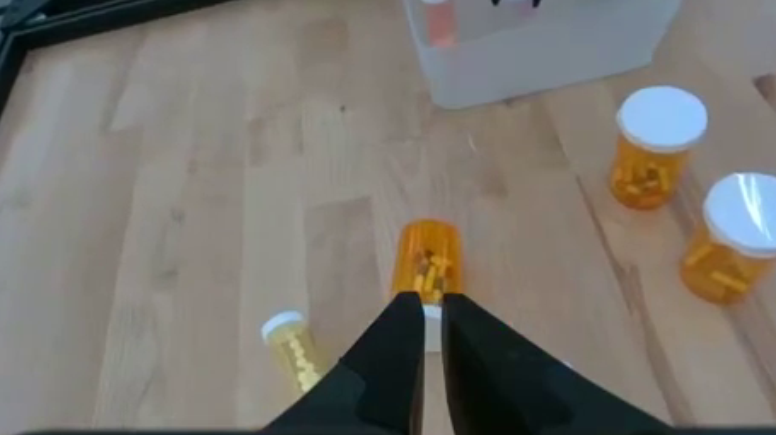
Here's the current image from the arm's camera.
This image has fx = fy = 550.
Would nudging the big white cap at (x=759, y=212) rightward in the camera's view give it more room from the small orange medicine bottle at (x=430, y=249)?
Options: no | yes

yes

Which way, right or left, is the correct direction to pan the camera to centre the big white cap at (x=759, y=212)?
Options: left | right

right

